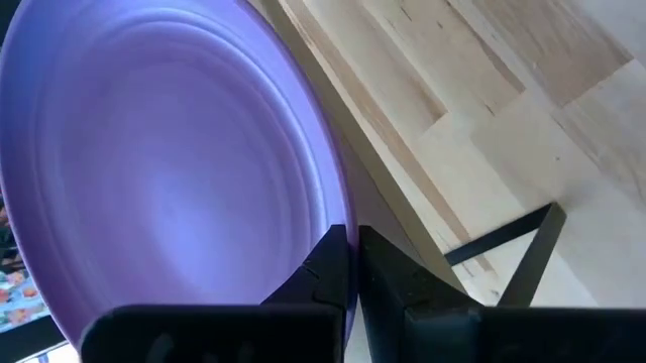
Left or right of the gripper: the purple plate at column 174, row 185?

Left.

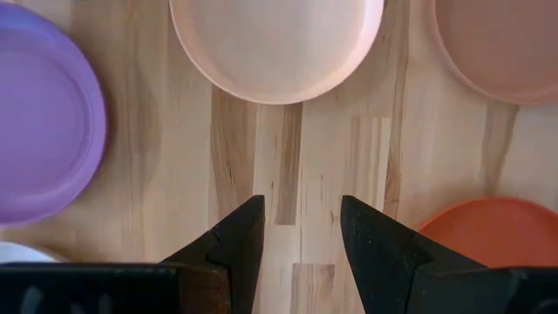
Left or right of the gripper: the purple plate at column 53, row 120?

Left.

